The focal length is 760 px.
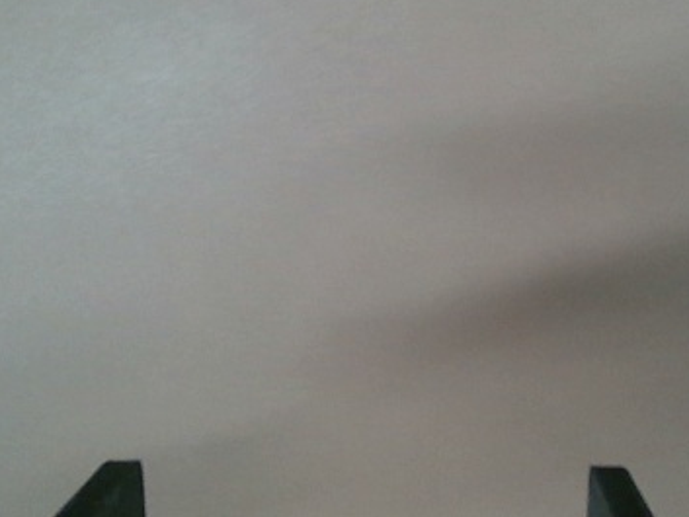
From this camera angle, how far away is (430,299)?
311 mm

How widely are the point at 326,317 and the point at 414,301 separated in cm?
3.7

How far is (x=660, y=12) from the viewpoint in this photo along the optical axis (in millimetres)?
272

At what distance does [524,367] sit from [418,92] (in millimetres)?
121

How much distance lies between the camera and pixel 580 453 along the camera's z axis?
31.7 centimetres

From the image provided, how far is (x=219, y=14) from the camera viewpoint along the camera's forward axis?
29.7 centimetres

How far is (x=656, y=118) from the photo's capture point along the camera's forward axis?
0.922 ft

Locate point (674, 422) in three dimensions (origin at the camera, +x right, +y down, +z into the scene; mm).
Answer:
(138, 69, 308)

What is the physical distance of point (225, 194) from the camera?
31.3 centimetres

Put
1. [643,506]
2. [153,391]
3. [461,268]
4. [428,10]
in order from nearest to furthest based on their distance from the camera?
[643,506] < [428,10] < [461,268] < [153,391]

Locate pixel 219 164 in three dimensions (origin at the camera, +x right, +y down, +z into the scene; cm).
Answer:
(-5.0, -3.8, 31.1)

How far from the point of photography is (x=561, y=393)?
31.2cm

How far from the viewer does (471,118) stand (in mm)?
292

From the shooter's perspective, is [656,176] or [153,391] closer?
[656,176]

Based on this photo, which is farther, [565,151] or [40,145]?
[40,145]

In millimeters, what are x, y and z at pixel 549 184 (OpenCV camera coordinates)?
(82, -29, 293)

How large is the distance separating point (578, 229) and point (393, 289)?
0.260 ft

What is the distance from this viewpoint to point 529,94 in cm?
28.6

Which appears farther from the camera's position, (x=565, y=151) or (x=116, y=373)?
(x=116, y=373)

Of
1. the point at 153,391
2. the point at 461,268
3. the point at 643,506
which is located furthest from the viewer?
the point at 153,391

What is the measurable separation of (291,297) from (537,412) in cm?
11.4

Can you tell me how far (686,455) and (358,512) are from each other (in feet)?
0.468

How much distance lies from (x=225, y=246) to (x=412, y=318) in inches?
3.26
